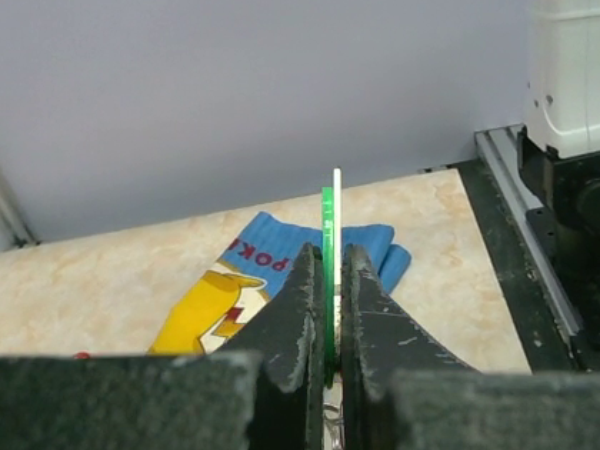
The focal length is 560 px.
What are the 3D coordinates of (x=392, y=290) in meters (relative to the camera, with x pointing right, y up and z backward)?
(0.095, -0.067, -0.572)

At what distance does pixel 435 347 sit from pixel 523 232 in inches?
21.82

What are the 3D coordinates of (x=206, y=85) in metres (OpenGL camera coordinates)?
(-0.128, 0.193, -0.767)

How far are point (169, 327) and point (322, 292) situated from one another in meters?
0.479

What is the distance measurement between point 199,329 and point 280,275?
102 millimetres

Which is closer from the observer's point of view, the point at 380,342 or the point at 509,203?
the point at 380,342

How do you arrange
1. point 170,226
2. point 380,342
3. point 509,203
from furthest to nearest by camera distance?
point 170,226
point 509,203
point 380,342

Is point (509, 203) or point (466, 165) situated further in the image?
point (466, 165)

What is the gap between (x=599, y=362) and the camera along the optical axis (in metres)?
0.438

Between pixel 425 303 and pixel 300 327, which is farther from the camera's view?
pixel 425 303

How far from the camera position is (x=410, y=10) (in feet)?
2.278

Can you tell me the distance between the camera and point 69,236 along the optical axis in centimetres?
92.8

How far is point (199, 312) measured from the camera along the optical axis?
57.4 centimetres

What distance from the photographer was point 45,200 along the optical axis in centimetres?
89.1

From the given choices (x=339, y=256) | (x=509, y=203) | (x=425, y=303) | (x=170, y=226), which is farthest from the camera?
(x=170, y=226)

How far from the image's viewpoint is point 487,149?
747 millimetres

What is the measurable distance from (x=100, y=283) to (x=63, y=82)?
0.287 meters

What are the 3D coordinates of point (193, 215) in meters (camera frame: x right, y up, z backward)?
(-0.166, 0.017, -0.887)

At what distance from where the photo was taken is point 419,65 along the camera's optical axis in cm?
73.3

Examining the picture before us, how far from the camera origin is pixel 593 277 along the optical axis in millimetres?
490

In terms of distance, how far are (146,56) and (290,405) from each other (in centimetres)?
77.4

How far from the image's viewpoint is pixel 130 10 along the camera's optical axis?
717 millimetres

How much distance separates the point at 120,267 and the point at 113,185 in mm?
179
